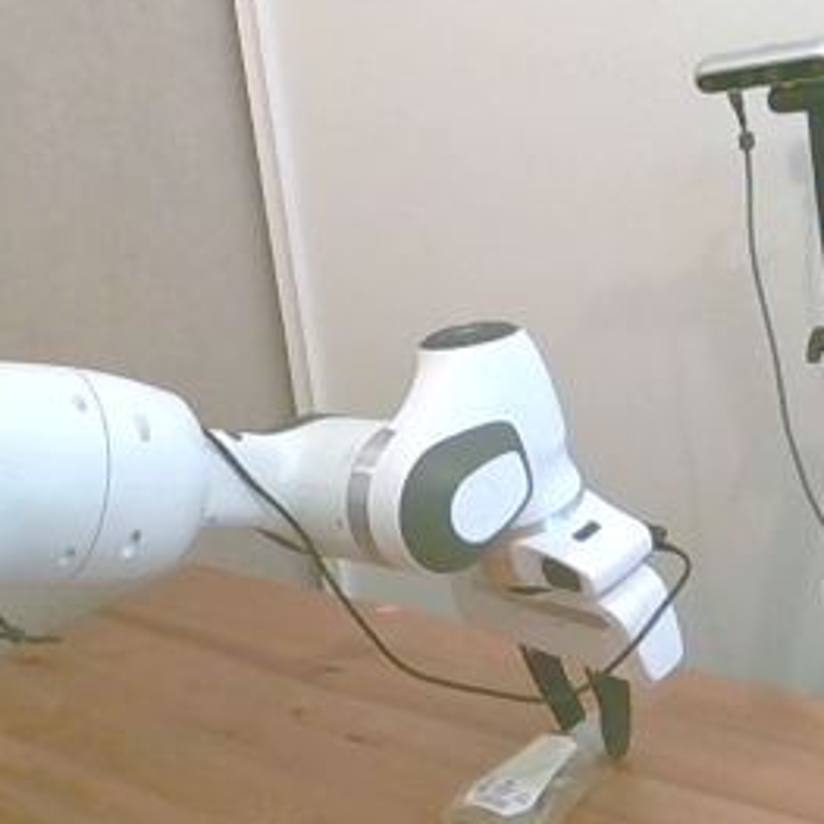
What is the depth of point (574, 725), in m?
0.945
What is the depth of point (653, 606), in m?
0.804
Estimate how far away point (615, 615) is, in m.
0.793
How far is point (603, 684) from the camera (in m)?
0.870
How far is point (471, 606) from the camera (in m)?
0.948
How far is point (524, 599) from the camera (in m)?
0.889
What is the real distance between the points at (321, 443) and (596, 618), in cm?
22.1
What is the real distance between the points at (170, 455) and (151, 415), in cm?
2.2
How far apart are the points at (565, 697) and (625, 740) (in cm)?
5.8
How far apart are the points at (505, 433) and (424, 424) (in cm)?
5.2
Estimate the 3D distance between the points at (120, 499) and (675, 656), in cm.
41.6
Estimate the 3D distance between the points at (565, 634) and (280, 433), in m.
0.246
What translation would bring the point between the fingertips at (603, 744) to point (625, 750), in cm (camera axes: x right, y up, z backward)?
1.0, 0.3, 3.1
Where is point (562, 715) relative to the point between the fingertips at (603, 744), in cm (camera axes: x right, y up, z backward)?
-3.0, 2.1, -0.3
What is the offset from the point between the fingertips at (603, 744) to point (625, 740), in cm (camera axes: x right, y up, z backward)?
1.0, 1.1, 3.5
